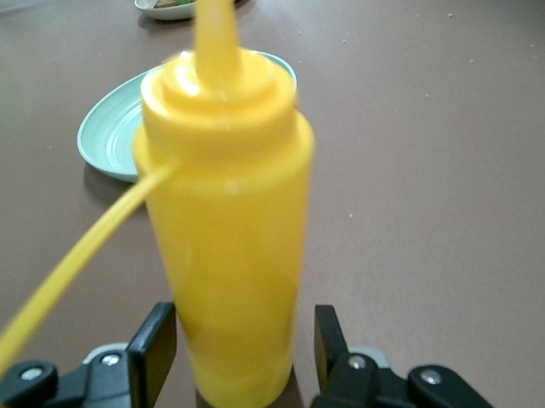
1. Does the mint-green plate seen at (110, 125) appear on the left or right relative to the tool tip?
Should be left.
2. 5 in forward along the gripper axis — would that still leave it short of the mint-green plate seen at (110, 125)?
yes
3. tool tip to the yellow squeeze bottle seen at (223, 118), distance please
roughly 10.6 cm
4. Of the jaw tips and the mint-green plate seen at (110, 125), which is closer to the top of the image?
The mint-green plate seen at (110, 125) is closer to the top edge than the jaw tips.
